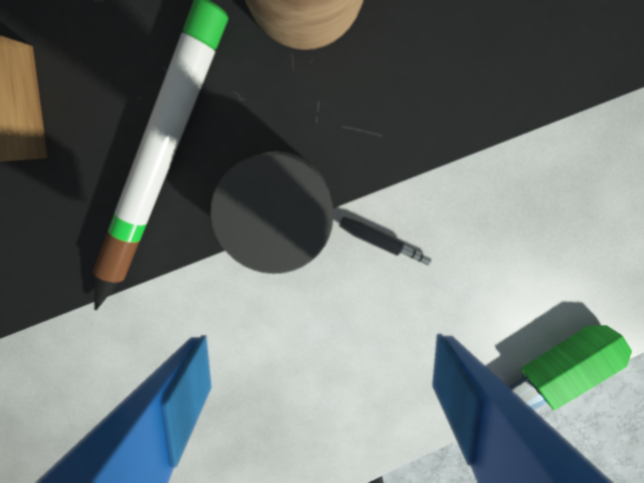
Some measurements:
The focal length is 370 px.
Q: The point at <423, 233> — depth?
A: 5.9 in
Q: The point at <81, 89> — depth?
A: 5.2 in
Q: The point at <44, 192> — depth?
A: 5.5 in
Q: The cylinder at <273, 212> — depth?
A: 4.8 in
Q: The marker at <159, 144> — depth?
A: 5.0 in
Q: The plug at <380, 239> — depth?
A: 5.6 in
